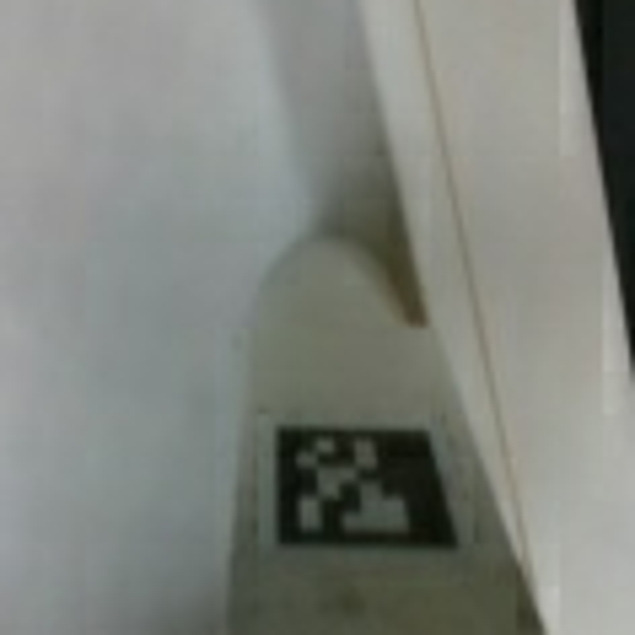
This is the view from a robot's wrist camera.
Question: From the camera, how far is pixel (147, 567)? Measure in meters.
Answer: I'd estimate 0.171 m.

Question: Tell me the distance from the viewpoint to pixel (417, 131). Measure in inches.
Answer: Looks like 5.3 in.

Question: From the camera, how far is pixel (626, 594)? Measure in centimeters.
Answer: Estimated at 14.9 cm.

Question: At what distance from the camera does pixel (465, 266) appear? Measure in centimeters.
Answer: The camera is 13.8 cm from pixel (465, 266).

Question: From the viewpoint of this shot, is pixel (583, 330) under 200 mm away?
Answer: yes

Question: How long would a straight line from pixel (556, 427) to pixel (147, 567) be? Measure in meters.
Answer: Approximately 0.082 m.

